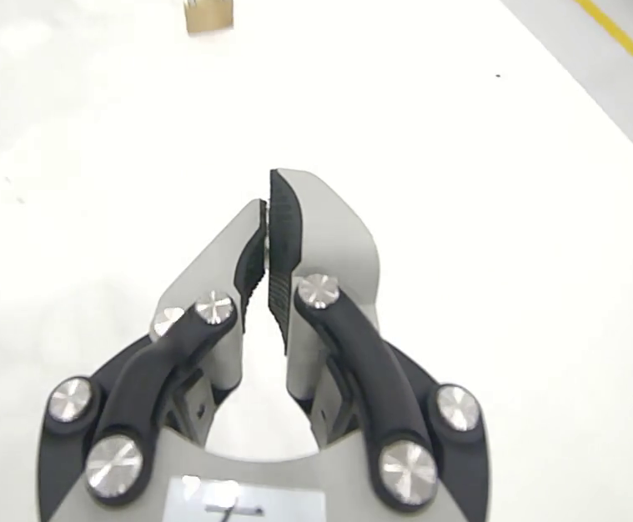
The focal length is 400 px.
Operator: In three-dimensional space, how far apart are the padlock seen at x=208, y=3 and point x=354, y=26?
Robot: 5.6 in.
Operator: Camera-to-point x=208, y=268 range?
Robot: 3.8 in.
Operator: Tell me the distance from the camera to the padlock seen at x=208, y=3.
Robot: 12.2 in.
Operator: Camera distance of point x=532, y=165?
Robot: 13.3 in.
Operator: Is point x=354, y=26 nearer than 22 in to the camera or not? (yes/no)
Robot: Yes.
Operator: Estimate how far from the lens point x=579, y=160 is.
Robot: 13.7 in.
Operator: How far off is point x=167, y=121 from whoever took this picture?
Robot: 11.6 in.
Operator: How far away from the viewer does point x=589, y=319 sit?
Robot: 11.7 in.
